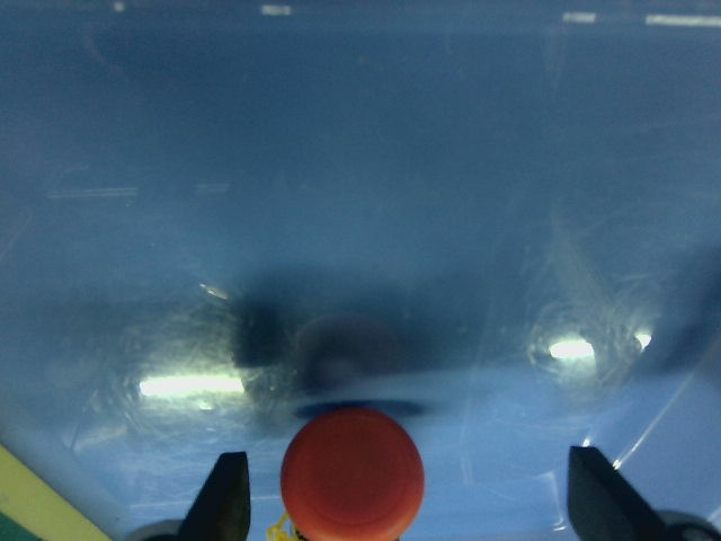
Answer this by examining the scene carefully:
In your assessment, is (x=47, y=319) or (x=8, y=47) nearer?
(x=8, y=47)

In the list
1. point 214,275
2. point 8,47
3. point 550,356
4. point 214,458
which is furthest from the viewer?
point 214,458

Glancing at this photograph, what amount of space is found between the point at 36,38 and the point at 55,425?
11.2 cm

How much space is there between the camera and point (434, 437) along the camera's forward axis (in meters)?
0.170

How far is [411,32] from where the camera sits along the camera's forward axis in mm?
83

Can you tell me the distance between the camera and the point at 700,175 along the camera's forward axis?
106mm

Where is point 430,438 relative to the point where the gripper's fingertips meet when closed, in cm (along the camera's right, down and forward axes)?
(1.0, -0.3, 1.0)

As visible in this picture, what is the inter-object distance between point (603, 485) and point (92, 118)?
5.18 inches

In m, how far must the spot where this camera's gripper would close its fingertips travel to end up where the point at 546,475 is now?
0.068

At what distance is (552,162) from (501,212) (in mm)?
14

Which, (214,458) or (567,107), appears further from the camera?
(214,458)

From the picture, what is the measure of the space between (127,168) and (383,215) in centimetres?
4.9

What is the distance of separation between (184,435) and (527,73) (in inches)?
5.34

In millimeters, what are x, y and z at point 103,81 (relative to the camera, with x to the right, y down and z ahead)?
(-42, -31, 84)

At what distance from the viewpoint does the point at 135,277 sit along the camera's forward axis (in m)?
0.114

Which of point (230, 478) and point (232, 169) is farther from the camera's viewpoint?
point (230, 478)

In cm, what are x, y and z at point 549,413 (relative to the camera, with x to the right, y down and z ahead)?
(5.8, 4.4, 16.4)

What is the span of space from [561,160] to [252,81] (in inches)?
2.33

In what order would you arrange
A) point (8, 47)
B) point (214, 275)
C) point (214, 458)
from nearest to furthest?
1. point (8, 47)
2. point (214, 275)
3. point (214, 458)

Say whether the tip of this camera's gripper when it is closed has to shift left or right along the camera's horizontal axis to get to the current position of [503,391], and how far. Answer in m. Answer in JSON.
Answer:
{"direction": "right", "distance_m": 0.029}

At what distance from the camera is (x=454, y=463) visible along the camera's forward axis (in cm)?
18.3

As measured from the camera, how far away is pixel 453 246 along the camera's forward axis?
0.375 feet

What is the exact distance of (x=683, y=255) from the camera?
0.397 ft

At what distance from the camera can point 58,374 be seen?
0.133 meters

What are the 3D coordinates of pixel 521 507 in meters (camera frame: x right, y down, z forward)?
(0.064, 0.096, 0.213)

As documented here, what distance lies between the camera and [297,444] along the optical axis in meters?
0.141

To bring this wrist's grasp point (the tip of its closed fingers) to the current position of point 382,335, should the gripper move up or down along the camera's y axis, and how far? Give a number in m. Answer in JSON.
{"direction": "up", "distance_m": 0.041}
